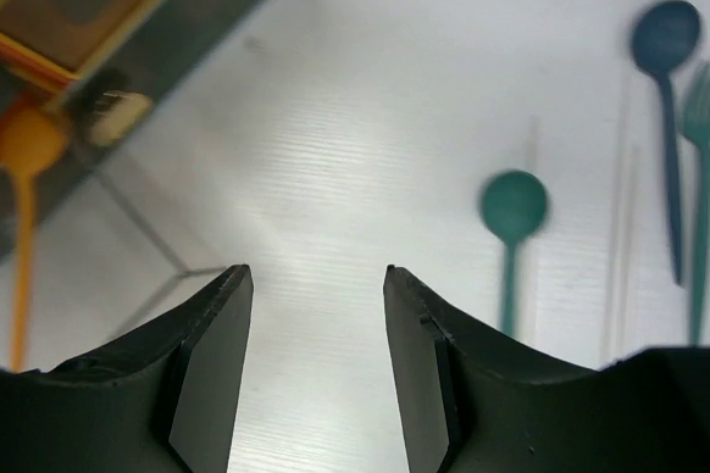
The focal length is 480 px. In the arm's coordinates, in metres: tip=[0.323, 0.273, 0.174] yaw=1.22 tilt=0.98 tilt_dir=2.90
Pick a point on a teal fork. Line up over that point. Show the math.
Teal fork: at (698, 103)
Going straight down, the gripper lands at: (362, 270)
Offset right in the picture ≈ 0.209 m
Offset up in the picture ≈ 0.101 m
Picture right, in the arm's axes = (cos(yaw), sin(yaw)) = (cos(1.22), sin(1.22)) = (0.344, 0.939)
Picture up, in the arm's axes = (-sin(yaw), cos(yaw)) = (-0.939, 0.344)
Move = offset right * picture right + offset up * picture up = 0.209 * (0.344, 0.939) + 0.101 * (-0.939, 0.344) = (-0.023, 0.231) m
Target = tip + move = (0.323, 0.273) + (-0.023, 0.231) = (0.300, 0.504) m
Length of the move = sqrt((-0.023)^2 + 0.231^2) = 0.232 m
Lined up before moving (within 0.02 m)? 0.232 >= 0.02, so no
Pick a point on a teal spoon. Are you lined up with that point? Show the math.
Teal spoon: at (512, 202)
Going straight down, the gripper lands at: (362, 270)
Offset right in the picture ≈ 0.094 m
Offset up in the picture ≈ 0.041 m
Picture right, in the arm's axes = (cos(yaw), sin(yaw)) = (cos(1.22), sin(1.22)) = (0.344, 0.939)
Picture up, in the arm's axes = (-sin(yaw), cos(yaw)) = (-0.939, 0.344)
Move = offset right * picture right + offset up * picture up = 0.094 * (0.344, 0.939) + 0.041 * (-0.939, 0.344) = (-0.006, 0.102) m
Target = tip + move = (0.323, 0.273) + (-0.006, 0.102) = (0.317, 0.375) m
Length of the move = sqrt((-0.006)^2 + 0.102^2) = 0.102 m
Lined up (within 0.02 m)? 0.102 >= 0.02, so no
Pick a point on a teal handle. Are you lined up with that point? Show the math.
Teal handle: at (508, 315)
Going straight down, the gripper lands at: (362, 270)
Offset right in the picture ≈ 0.091 m
Offset up in the picture ≈ -0.028 m
Picture right, in the arm's axes = (cos(yaw), sin(yaw)) = (cos(1.22), sin(1.22)) = (0.344, 0.939)
Picture up, in the arm's axes = (-sin(yaw), cos(yaw)) = (-0.939, 0.344)
Move = offset right * picture right + offset up * picture up = 0.091 * (0.344, 0.939) + (-0.028) * (-0.939, 0.344) = (0.058, 0.076) m
Target = tip + move = (0.323, 0.273) + (0.058, 0.076) = (0.381, 0.349) m
Length of the move = sqrt(0.058^2 + 0.076^2) = 0.096 m
Lined up (within 0.02 m)? 0.096 >= 0.02, so no
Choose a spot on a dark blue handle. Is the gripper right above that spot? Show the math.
Dark blue handle: at (665, 87)
Going straight down, the gripper lands at: (362, 270)
Offset right in the picture ≈ 0.191 m
Offset up in the picture ≈ 0.112 m
Picture right, in the arm's axes = (cos(yaw), sin(yaw)) = (cos(1.22), sin(1.22)) = (0.344, 0.939)
Picture up, in the arm's axes = (-sin(yaw), cos(yaw)) = (-0.939, 0.344)
Move = offset right * picture right + offset up * picture up = 0.191 * (0.344, 0.939) + 0.112 * (-0.939, 0.344) = (-0.039, 0.218) m
Target = tip + move = (0.323, 0.273) + (-0.039, 0.218) = (0.284, 0.491) m
Length of the move = sqrt((-0.039)^2 + 0.218^2) = 0.221 m
Lined up (within 0.02 m)? 0.221 >= 0.02, so no
